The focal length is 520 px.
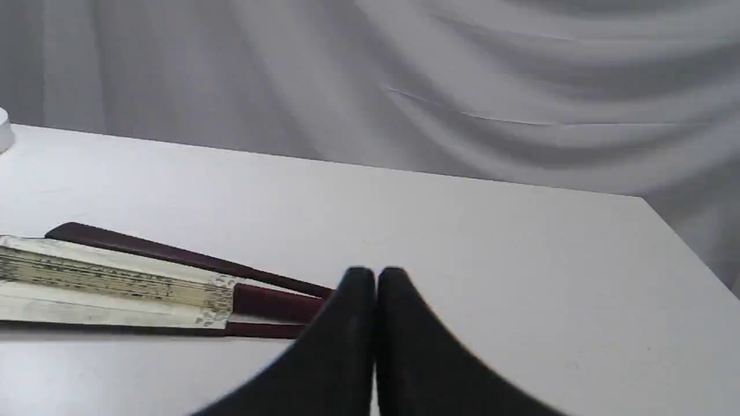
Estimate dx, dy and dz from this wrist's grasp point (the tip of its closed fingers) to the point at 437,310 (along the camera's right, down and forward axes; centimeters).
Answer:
(5.1, 8.3, 31.8)

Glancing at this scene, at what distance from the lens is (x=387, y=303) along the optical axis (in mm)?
97

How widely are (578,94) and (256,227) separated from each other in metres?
1.136

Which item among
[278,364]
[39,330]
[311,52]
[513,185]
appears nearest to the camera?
[278,364]

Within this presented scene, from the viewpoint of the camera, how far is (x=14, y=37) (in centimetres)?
130.3

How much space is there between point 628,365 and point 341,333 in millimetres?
401

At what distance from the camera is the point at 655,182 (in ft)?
4.948

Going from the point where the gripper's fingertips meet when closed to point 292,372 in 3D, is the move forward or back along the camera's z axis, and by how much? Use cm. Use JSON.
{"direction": "back", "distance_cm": 4.9}

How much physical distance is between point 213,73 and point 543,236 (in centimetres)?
106.0

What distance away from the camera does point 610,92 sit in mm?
1401

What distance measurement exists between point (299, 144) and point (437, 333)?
1.395 metres

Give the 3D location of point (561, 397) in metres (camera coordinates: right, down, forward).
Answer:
(0.131, 0.156, 0.373)

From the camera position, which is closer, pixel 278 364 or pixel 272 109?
pixel 278 364

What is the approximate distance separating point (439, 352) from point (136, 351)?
354 millimetres

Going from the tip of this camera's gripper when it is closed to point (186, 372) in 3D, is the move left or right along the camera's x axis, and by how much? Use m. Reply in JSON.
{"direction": "left", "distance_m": 0.128}

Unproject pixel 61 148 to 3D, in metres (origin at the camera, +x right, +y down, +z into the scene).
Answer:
(-0.374, -0.033, 0.630)

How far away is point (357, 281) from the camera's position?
107 mm

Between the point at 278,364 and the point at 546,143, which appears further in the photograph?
the point at 546,143

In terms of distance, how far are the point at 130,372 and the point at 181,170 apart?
11.76 inches

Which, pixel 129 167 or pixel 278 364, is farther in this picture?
pixel 129 167

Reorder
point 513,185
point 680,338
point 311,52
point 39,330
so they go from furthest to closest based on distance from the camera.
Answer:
point 311,52, point 513,185, point 680,338, point 39,330

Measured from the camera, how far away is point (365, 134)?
4.748ft

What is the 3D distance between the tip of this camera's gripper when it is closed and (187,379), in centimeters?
28.5

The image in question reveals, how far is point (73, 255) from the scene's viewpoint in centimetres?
42.8

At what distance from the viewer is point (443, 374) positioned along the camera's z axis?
7.2 centimetres

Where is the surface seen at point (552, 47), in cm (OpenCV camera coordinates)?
(45.4, -33.2, 135.3)

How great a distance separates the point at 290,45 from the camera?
1345 millimetres
